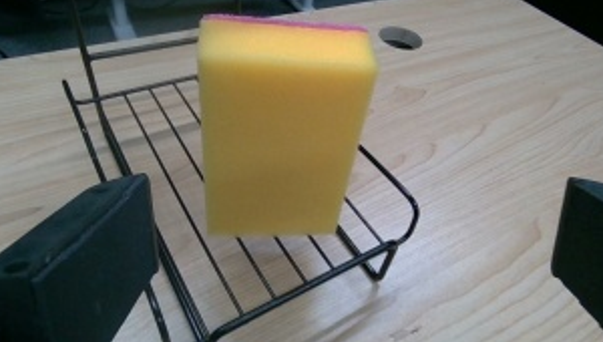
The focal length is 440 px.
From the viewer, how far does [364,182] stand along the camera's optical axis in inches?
12.72

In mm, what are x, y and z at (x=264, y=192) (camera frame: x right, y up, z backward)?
(-18, -10, -209)

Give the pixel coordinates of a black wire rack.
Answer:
(187, 123)

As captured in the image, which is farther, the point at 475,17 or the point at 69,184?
the point at 475,17

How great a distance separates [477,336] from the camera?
0.248 meters

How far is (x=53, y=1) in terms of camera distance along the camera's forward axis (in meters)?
1.640

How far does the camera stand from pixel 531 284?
0.277 meters

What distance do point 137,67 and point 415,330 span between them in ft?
1.019

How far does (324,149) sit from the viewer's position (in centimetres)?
19.5

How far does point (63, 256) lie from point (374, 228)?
0.246m

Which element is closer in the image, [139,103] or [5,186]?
[5,186]

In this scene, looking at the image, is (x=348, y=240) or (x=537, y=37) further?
(x=537, y=37)

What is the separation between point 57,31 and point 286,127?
1.635 metres

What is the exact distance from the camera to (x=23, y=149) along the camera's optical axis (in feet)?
0.999

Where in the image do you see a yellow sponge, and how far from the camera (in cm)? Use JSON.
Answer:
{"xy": [286, 123], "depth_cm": 18.2}

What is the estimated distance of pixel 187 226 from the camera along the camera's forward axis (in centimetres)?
27.8

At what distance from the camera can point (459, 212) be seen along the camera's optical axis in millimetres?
312

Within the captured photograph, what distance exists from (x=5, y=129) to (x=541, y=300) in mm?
383

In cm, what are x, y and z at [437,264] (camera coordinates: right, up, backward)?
(8.8, -6.0, -27.9)
